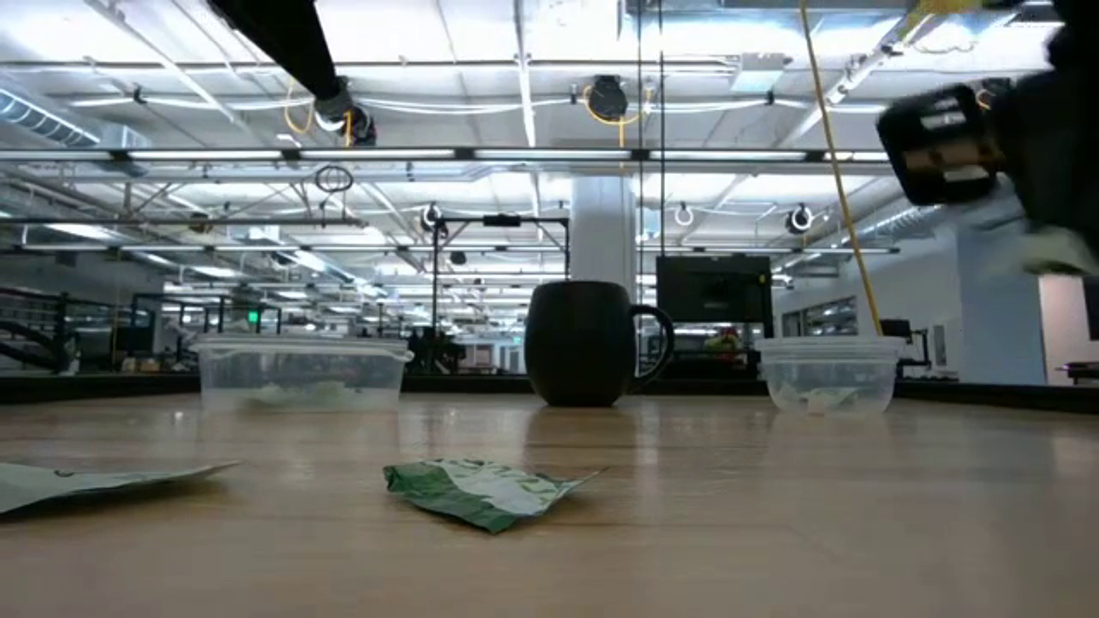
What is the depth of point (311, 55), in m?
0.237
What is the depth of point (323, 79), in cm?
26.8
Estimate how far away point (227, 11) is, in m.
0.265
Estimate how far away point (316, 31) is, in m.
0.235
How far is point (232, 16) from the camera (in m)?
0.266
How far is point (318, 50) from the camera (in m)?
0.238
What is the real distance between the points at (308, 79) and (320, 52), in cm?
3.4
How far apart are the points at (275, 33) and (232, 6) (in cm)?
5.6
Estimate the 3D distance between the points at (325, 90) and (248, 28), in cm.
4.4
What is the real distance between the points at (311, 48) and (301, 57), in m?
0.006
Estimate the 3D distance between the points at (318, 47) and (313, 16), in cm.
1.2
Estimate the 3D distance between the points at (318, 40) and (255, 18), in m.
0.024
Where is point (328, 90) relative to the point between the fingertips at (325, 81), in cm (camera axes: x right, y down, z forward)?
-0.3, -0.1, 1.3
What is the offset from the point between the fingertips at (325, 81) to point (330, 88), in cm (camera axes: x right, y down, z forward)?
-0.3, -0.2, 1.3
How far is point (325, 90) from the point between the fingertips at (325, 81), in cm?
1.3
